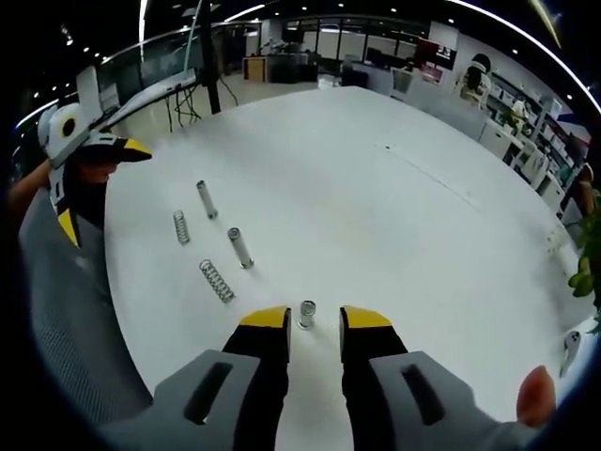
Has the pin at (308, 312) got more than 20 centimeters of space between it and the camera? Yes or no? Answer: no
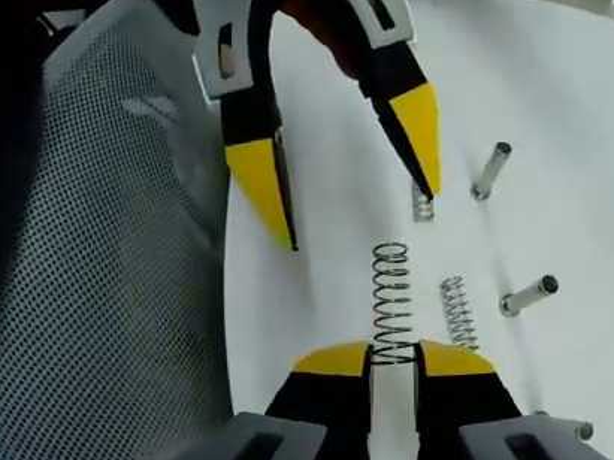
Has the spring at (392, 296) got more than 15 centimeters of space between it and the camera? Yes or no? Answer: yes
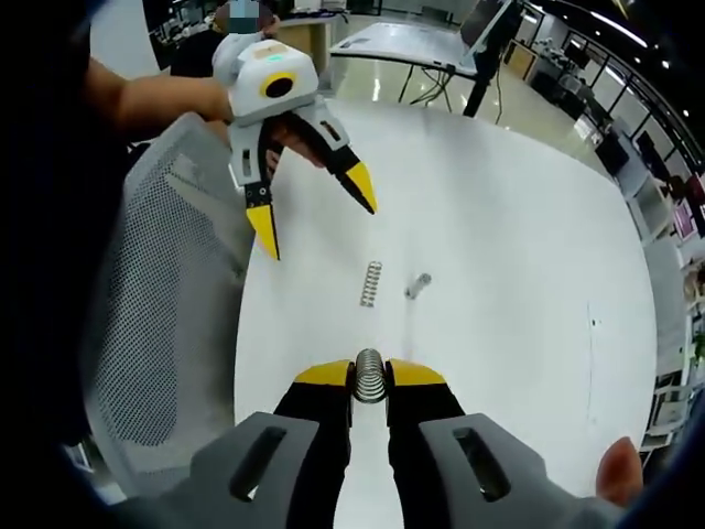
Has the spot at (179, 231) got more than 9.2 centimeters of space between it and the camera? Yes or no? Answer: yes
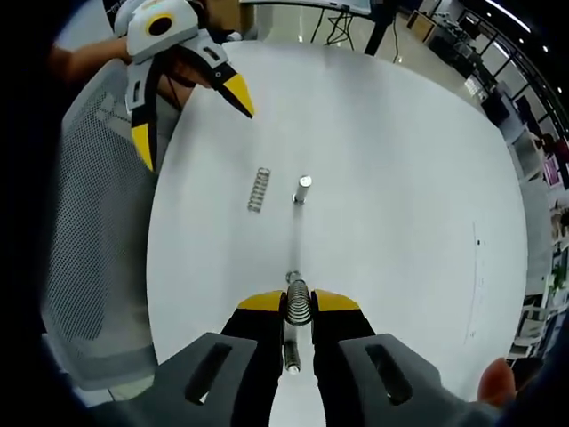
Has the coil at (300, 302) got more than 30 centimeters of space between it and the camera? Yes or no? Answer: no
